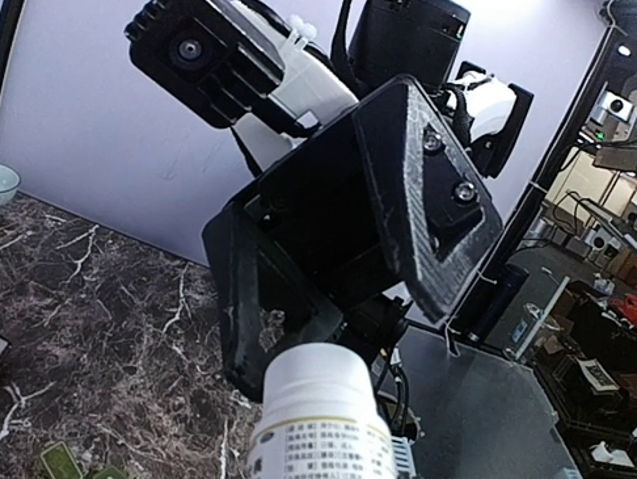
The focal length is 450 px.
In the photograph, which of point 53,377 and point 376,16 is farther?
point 53,377

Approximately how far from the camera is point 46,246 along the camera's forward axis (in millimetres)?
589

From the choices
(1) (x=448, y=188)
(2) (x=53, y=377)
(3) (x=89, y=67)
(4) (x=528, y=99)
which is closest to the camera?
(1) (x=448, y=188)

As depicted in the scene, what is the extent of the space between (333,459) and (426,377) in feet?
2.272

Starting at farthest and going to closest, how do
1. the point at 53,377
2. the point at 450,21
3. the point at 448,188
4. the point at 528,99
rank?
1. the point at 528,99
2. the point at 53,377
3. the point at 450,21
4. the point at 448,188

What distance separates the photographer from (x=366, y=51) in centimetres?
21.7

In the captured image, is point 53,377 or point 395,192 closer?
point 395,192

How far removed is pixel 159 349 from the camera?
52.1 centimetres

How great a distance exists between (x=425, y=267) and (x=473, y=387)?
2.463 ft

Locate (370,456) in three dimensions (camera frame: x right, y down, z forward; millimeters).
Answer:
(10, 43, 82)

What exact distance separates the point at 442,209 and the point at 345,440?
90 millimetres

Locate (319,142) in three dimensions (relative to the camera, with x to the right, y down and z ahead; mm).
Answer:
(0, -35, 160)

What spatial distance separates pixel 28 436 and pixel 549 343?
11.604ft

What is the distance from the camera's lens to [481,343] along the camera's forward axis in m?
0.908

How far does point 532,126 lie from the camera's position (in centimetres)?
73.2

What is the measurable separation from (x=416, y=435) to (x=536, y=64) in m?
0.637

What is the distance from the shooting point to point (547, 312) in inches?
35.44

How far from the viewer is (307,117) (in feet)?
0.570

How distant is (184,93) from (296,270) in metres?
0.083

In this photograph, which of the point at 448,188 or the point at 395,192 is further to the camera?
the point at 448,188

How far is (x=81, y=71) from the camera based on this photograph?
2.226 feet

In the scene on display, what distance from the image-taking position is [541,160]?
0.755 m

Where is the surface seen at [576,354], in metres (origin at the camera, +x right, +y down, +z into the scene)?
(1.904, 0.831, 2.873)
